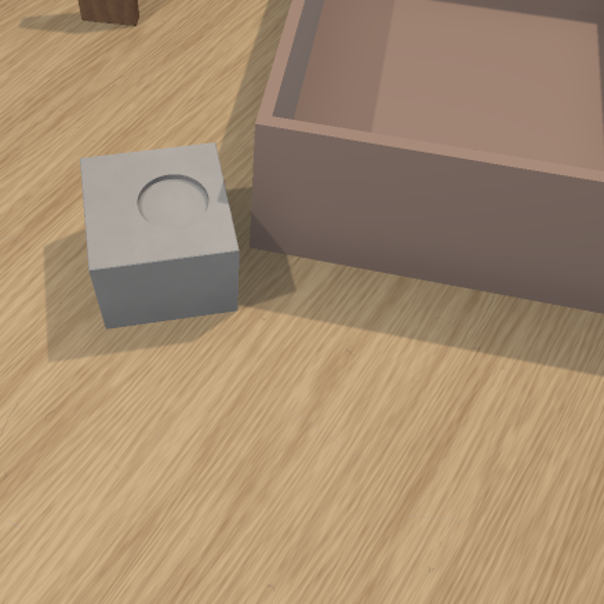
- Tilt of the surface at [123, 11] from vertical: 0 deg
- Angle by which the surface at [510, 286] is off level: 90 deg
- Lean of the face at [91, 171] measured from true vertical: 90 deg
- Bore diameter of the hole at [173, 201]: 3.8 centimetres
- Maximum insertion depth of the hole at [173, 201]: 0.4 centimetres
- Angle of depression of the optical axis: 57 deg
